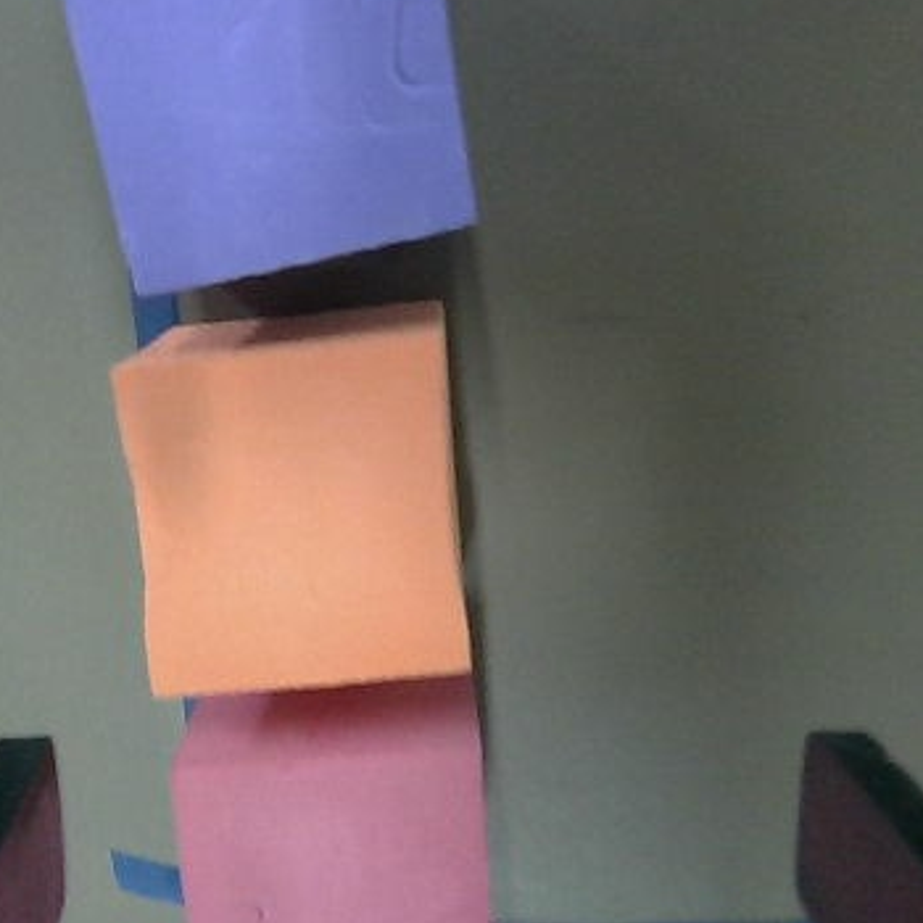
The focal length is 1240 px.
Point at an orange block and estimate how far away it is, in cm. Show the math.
Position in the image: (286, 439)
Endpoints: (139, 516), (454, 487)
Size in pixels = √((454 − 139)² + (516 − 487)²) = 316 px
Actual size ≈ 5.4 cm
Depth = focal length × actual size ÷ size in pixels = 1240 × 5.4 ÷ 316 = 21.2 cm
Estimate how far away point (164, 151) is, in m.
0.198
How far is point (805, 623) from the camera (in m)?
0.275
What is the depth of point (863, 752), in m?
0.135
